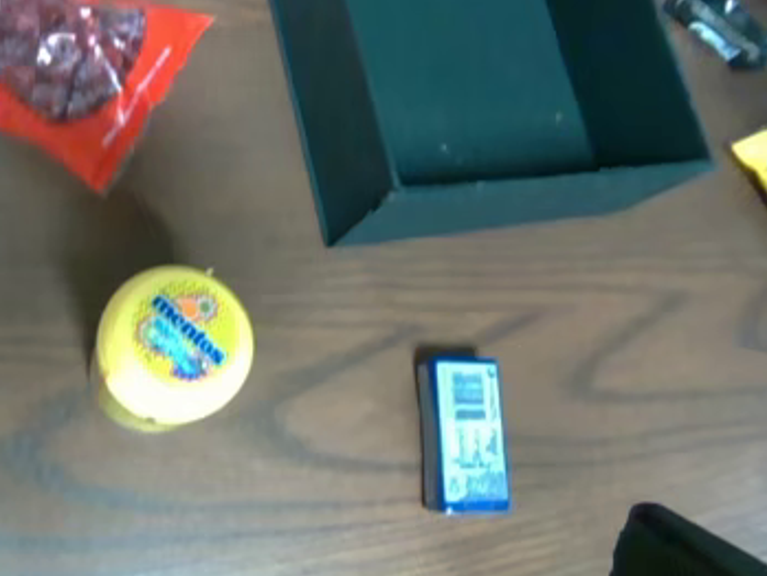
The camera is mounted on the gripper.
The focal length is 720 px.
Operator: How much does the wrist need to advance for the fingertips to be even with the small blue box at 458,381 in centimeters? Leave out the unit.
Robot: 23.3
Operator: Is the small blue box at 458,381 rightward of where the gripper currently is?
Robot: yes
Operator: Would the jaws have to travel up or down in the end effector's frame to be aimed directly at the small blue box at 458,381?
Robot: down
